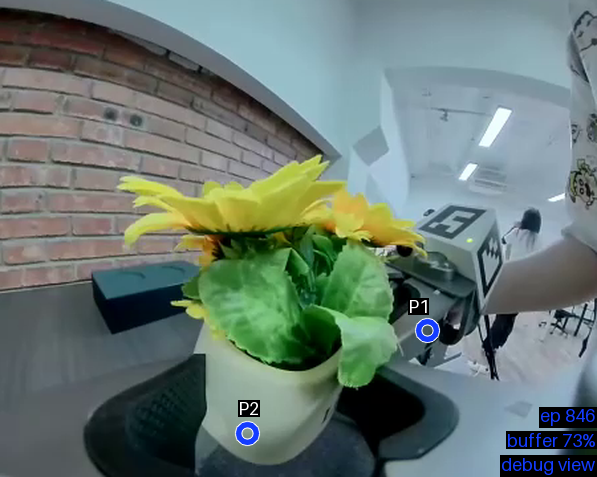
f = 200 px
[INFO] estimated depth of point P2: 6 cm
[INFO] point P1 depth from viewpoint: 12 cm
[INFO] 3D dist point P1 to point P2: 13 cm
